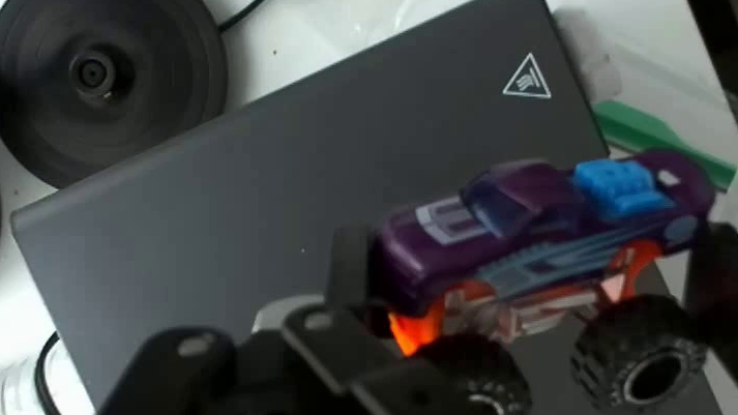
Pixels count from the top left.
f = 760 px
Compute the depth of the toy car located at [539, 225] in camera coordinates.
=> 0.142m
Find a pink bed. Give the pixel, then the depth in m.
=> I can't tell, because I don't see any pink bed.
